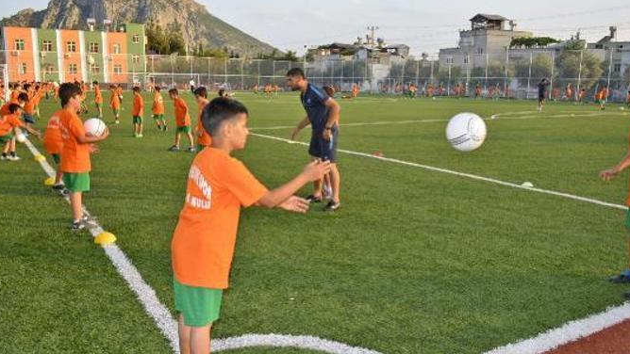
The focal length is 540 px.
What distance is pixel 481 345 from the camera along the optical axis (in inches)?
149

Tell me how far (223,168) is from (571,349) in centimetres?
275

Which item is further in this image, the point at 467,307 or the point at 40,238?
the point at 40,238

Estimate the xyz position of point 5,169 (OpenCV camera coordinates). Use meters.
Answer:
(-6.32, -0.14, 11.19)

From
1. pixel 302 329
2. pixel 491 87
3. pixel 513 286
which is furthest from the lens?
pixel 491 87

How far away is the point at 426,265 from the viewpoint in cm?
550

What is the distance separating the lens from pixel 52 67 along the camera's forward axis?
220ft

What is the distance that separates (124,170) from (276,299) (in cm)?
759

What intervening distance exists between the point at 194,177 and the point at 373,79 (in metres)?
69.1

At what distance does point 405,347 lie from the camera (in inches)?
148

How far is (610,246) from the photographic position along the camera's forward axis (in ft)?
20.3

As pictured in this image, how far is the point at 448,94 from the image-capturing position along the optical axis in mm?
60986

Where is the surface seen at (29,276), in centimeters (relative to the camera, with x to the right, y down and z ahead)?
(-270, 94, 518)

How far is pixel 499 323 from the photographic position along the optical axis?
4.16 meters

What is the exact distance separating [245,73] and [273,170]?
195 feet

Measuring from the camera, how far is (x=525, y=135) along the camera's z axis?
19.3 metres

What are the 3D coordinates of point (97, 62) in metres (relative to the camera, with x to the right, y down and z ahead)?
(-29.59, -15.61, 74.37)

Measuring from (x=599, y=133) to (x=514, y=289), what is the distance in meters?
17.8

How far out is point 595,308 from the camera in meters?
4.48

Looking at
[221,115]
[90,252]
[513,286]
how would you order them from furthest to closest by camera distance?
[90,252] → [513,286] → [221,115]

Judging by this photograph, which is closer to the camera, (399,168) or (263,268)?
(263,268)

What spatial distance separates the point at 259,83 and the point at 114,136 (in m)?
52.5

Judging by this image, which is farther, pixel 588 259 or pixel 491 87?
pixel 491 87
